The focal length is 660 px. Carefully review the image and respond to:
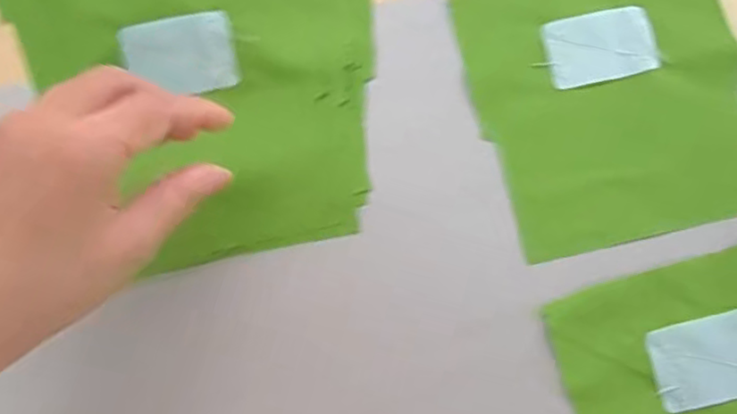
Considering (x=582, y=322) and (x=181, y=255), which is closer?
(x=582, y=322)

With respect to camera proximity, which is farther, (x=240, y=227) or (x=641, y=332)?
(x=240, y=227)

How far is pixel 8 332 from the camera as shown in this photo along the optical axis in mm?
270

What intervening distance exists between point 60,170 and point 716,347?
11.80 inches

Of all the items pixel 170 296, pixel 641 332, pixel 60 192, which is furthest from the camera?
pixel 170 296

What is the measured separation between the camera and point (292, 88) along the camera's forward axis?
385mm

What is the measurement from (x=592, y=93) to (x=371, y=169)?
5.12 inches

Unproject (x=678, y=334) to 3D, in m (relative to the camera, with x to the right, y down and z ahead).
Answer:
(0.156, 0.064, 0.311)

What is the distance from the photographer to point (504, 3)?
1.258 ft

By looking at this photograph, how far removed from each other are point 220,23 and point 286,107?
2.24 inches

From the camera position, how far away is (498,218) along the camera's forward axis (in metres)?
0.34

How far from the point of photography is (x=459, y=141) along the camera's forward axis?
36.3 centimetres

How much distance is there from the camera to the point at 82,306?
0.29 m

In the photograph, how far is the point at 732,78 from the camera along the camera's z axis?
13.52 inches

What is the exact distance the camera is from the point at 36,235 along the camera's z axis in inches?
10.73

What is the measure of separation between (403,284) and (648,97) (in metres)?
0.17

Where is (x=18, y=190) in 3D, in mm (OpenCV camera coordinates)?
(-125, -5, 269)

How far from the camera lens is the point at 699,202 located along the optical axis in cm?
33.0

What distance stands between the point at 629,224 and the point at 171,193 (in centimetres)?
22.5

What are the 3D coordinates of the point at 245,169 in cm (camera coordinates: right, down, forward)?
(-6.4, -1.9, 37.7)

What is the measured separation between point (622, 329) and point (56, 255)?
253 millimetres

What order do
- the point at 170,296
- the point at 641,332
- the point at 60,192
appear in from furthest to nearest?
the point at 170,296 → the point at 641,332 → the point at 60,192

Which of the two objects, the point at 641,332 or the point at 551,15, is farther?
the point at 551,15
